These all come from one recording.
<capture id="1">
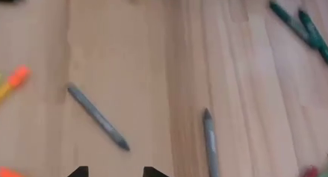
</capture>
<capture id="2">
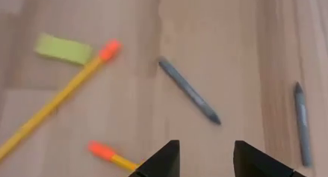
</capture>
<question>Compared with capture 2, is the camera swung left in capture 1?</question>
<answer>no</answer>
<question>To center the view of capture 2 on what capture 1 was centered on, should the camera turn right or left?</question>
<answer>right</answer>
